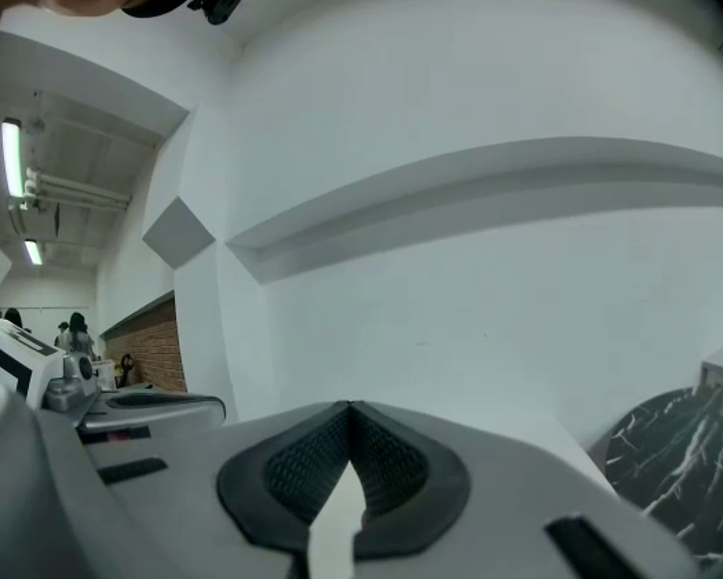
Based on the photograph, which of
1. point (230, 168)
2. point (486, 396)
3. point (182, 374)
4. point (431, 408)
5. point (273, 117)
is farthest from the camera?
point (182, 374)

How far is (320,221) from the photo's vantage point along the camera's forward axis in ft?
2.19

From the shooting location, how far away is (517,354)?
476 mm

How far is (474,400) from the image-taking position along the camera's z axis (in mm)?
505

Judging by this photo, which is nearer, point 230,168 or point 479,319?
point 479,319

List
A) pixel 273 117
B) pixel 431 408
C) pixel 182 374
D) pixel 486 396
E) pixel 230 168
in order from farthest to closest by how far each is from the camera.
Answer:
pixel 182 374 > pixel 230 168 > pixel 273 117 > pixel 431 408 > pixel 486 396

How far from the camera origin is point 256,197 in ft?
1.98

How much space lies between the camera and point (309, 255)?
70.5 centimetres

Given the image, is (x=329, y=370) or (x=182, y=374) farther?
(x=182, y=374)

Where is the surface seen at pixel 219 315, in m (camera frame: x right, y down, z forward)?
(-0.469, 0.080, 0.597)

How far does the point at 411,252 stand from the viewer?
589mm

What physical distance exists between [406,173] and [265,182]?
0.44 m

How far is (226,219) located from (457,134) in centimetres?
75.8

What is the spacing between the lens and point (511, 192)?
495mm

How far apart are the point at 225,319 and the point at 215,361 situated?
6.53 inches

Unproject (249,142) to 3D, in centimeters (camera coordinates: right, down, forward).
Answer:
(-41.3, -56.8, 64.4)

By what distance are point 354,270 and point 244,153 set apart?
0.62m

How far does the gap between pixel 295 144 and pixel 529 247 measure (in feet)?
2.43

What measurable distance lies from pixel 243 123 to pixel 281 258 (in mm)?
627

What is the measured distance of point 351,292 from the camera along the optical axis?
646 mm

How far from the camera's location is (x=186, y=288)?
2.292 feet

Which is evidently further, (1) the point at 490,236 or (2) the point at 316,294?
(2) the point at 316,294

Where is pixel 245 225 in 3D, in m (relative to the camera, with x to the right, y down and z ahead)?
(-0.375, -0.215, 0.611)
